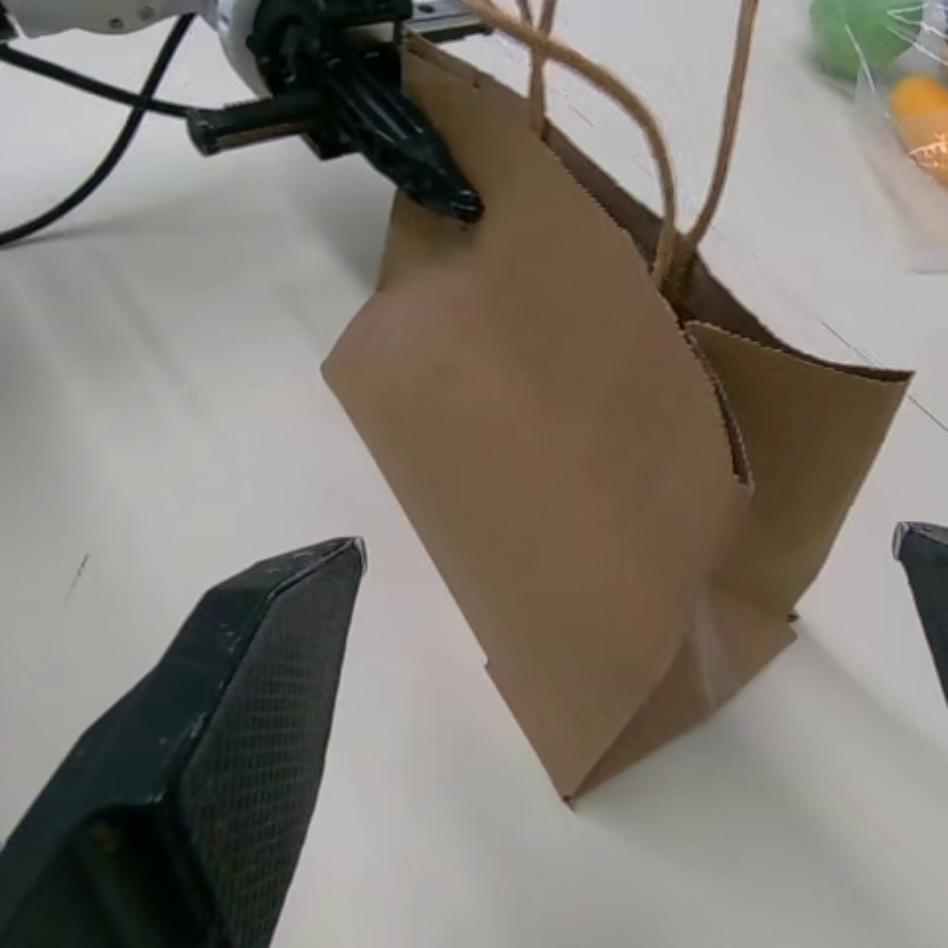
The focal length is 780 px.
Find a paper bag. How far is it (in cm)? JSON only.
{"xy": [510, 356], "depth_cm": 24.8}
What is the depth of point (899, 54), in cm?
49.8
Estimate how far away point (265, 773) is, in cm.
7.0
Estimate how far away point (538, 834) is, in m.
0.239
